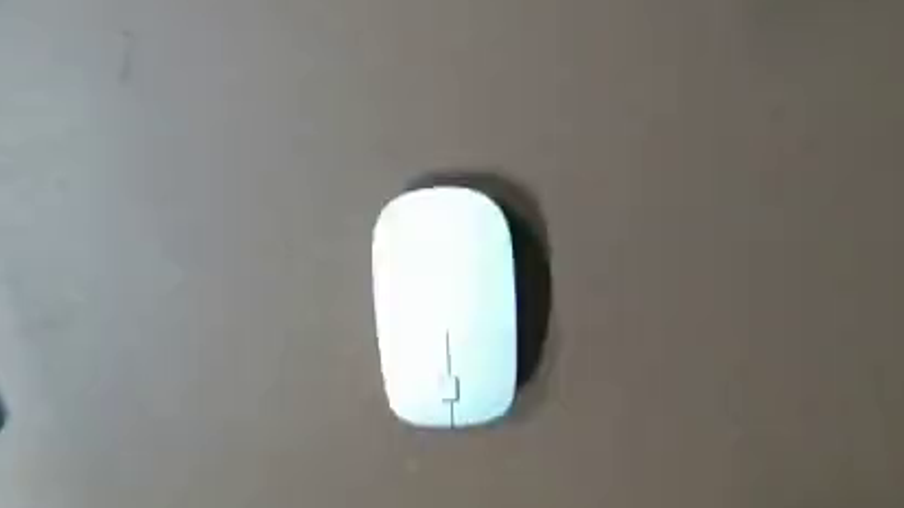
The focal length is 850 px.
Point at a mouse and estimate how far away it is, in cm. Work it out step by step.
Position in the image: (447, 305)
Edge pixels: (375, 307), (517, 307)
Apparent span = 517 − 375 = 142 px
Real span ≈ 6.1 cm
Distance = focal length × real span / apparent span = 850 × 6.1 / 142 = 36.5 cm
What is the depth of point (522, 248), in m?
0.371
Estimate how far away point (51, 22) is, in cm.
33.8
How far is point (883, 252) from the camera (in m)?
0.368
